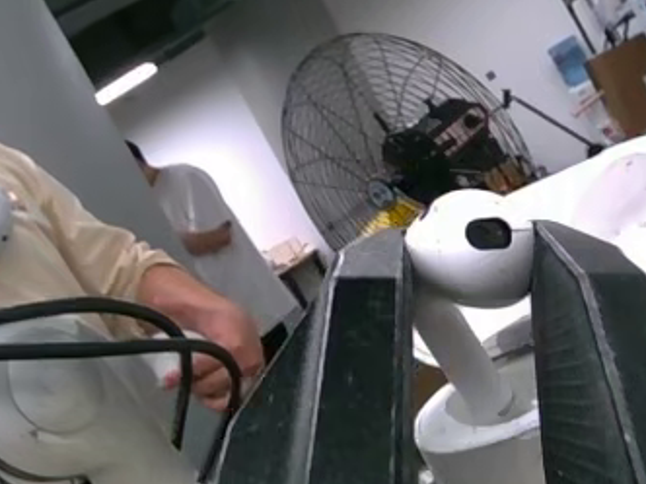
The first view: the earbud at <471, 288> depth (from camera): 0.10 m
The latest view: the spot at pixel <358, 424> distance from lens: 0.06 m
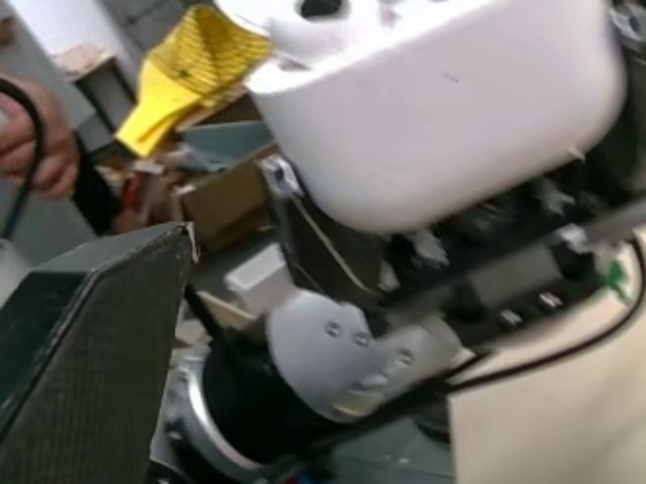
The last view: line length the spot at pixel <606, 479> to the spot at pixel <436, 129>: 0.27 m
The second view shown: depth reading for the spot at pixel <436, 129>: 0.11 m
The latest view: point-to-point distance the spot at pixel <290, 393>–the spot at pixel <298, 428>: 0.02 m
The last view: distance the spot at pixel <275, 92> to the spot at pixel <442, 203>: 0.03 m
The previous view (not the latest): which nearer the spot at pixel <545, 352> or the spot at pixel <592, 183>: The spot at pixel <545, 352>
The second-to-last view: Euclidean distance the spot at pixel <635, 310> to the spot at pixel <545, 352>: 0.02 m
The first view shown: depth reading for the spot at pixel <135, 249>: 1.02 m
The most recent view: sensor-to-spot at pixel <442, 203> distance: 0.11 m
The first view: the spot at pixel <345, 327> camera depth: 0.07 m
